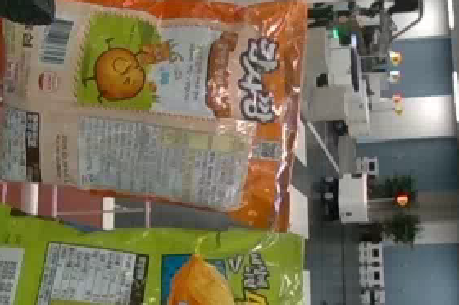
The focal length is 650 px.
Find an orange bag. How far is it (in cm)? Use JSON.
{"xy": [138, 97], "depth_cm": 42.7}
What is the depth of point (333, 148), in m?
7.948
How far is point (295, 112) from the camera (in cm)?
46.5
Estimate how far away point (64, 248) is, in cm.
42.3
